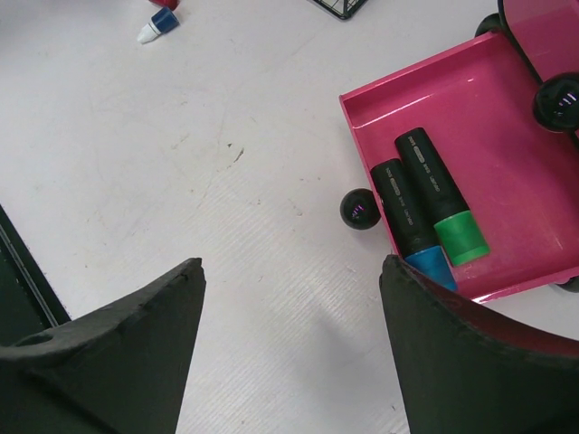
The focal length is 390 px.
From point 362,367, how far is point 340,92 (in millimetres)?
263

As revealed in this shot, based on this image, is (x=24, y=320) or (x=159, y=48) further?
(x=159, y=48)

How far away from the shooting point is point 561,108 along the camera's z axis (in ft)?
0.634

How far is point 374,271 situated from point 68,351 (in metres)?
0.301

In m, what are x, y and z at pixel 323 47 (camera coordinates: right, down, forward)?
(0.036, -0.180, 0.415)

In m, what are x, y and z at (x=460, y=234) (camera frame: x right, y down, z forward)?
(0.115, 0.012, 0.261)

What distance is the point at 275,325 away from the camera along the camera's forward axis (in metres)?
0.346

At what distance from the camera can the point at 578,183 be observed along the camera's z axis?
9.91 inches

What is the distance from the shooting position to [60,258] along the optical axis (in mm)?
407

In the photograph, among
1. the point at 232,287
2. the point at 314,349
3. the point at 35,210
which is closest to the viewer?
the point at 314,349

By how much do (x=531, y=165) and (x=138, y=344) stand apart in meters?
0.280

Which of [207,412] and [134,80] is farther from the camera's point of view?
[134,80]

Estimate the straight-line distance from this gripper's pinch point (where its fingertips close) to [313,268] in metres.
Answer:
0.208

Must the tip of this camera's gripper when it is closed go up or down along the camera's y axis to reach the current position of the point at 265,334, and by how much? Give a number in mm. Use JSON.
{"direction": "down", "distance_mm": 85}

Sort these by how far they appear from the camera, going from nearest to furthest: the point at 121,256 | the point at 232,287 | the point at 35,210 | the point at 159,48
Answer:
the point at 232,287
the point at 121,256
the point at 35,210
the point at 159,48

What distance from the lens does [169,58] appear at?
1.476 ft

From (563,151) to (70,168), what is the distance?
463 mm

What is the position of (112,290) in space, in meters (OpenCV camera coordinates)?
(-0.174, 0.073, 0.386)

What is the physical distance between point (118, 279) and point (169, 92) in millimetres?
210

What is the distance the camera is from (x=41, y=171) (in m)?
0.441

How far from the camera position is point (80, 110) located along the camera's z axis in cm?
45.4

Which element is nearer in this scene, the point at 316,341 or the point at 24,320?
the point at 316,341

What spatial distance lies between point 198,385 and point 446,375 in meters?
0.306

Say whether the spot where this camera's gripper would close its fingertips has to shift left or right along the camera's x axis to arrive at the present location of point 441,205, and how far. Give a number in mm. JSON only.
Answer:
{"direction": "right", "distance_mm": 104}

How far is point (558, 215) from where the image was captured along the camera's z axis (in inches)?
10.05

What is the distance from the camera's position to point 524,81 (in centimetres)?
27.5

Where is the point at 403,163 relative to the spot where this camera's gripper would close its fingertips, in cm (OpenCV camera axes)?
(8.5, -6.0, 14.3)
